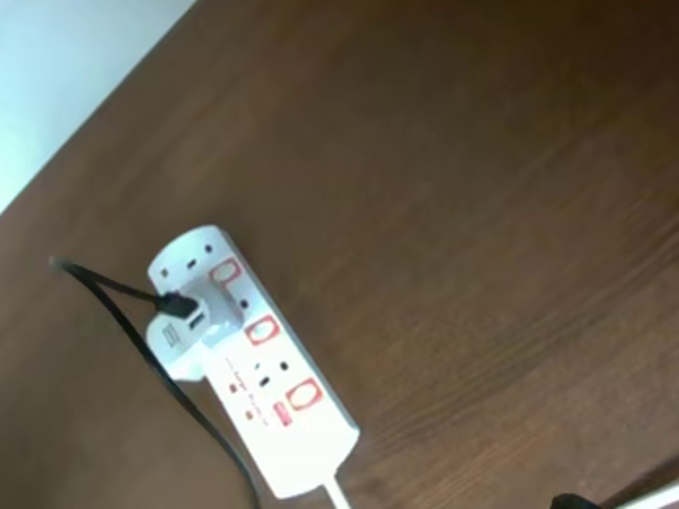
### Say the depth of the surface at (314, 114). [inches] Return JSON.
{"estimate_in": 19.5}

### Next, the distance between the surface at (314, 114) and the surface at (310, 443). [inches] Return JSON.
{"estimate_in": 9.7}

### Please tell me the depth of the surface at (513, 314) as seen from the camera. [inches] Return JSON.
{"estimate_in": 16.0}

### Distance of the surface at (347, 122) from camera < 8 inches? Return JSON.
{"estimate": false}

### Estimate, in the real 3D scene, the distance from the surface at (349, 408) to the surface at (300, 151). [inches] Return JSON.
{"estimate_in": 7.7}

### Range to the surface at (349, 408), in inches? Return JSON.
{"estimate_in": 16.7}

